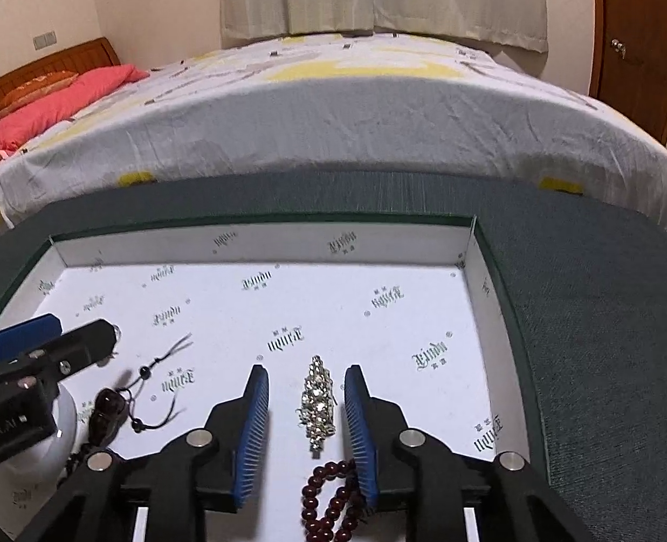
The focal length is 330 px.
estimated depth of the charm seen at column 108, row 415 - 12.2 cm
camera proximity the brooch seen at column 318, row 404 vs the tray seen at column 483, row 291 - the brooch
the beads seen at column 340, row 534 camera range - 8.9 cm
farther from lens, point column 555, row 478 or point column 110, row 280 - point column 110, row 280
